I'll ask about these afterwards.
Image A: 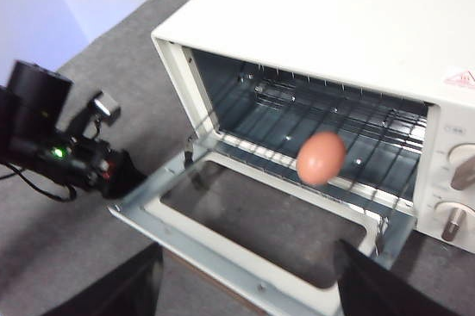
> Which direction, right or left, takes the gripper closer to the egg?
right
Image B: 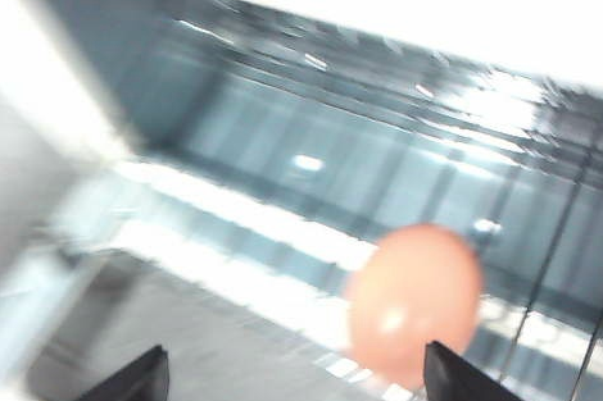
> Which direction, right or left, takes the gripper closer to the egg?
right
